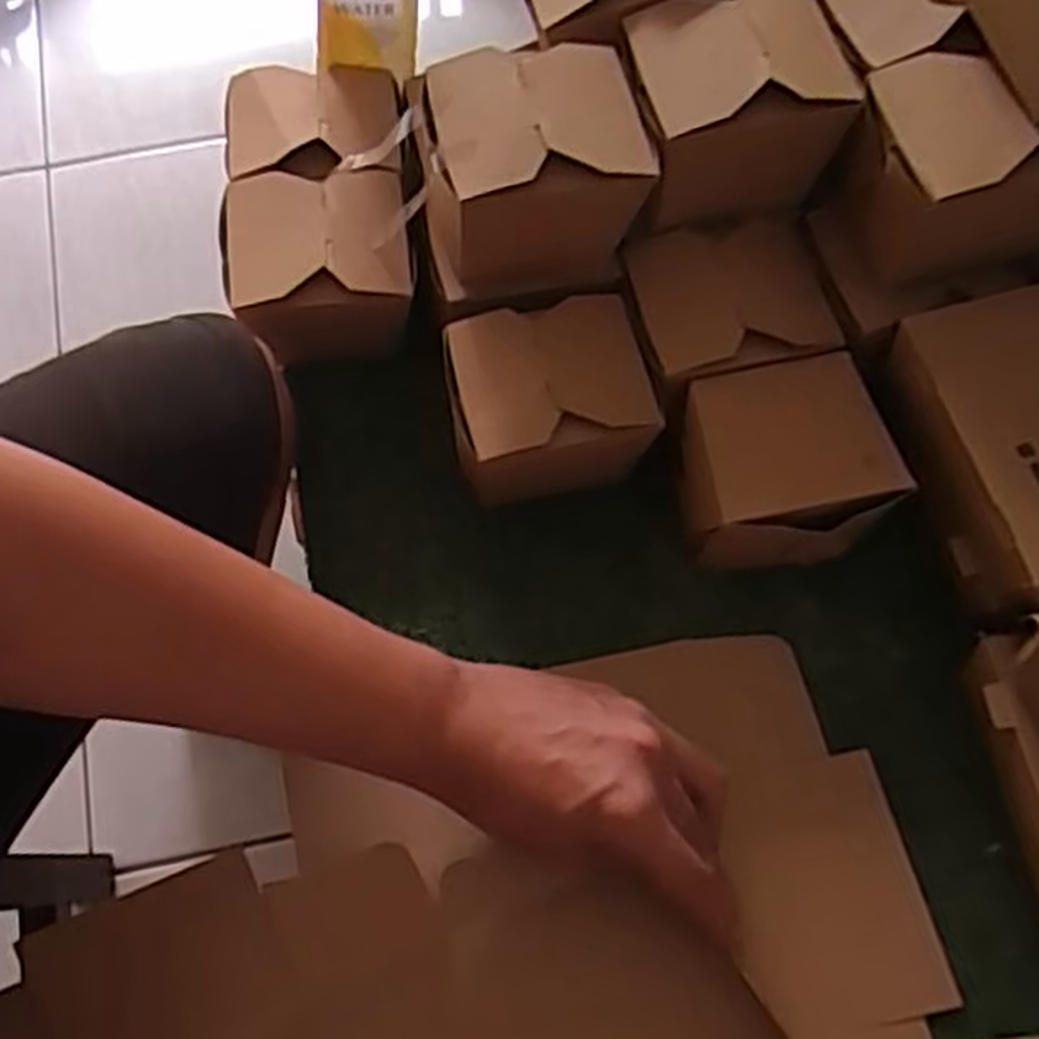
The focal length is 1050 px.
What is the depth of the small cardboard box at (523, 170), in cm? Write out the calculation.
Endpoints: (538, 49), (538, 289)
True size ≈ 12.2 cm
Size in pixels = 289 - 49 = 240 px
Depth = focal length · true size / size in pixels = 1050 · 12.2 / 240 = 53.4 cm
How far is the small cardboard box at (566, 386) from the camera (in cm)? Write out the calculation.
Endpoints: (452, 417), (650, 378)
True size ≈ 10.9 cm
Size in pixels = √((650 - 452)² + (417 - 378)²) = 202 px
Depth = focal length · true size / size in pixels = 1050 · 10.9 / 202 = 56.7 cm
